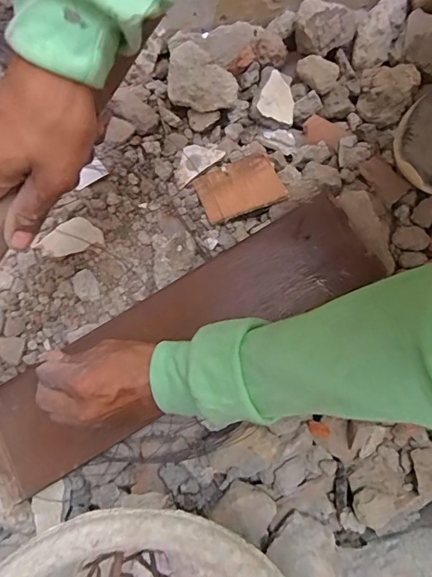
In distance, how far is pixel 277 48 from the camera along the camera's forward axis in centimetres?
52.0

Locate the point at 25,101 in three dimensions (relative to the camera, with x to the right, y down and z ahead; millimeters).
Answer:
(-105, -103, 243)

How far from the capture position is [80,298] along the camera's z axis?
497 millimetres

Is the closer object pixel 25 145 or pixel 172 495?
pixel 25 145

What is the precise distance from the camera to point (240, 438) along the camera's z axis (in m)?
0.44

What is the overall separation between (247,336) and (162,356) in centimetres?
8.5

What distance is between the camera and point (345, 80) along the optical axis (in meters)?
0.53

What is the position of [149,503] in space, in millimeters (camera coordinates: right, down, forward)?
(-63, 202, 449)

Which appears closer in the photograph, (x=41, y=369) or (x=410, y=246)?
(x=41, y=369)

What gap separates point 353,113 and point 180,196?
24.0cm

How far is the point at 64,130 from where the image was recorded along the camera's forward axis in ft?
0.83

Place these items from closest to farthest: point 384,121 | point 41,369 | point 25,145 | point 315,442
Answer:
point 25,145
point 41,369
point 315,442
point 384,121

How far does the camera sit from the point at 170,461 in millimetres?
447

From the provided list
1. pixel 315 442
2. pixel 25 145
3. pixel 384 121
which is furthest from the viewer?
pixel 384 121

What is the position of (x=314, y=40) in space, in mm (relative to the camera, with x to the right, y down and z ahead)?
(119, -299, 519)

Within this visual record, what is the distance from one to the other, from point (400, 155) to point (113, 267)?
337mm

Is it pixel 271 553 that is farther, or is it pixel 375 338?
pixel 271 553

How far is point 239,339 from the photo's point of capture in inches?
14.06

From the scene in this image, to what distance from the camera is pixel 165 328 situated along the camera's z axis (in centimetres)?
45.8

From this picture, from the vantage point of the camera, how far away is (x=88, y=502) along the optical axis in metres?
0.48

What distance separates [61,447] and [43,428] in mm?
27

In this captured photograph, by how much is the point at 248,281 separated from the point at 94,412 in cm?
18.9

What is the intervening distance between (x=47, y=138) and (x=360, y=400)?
243mm
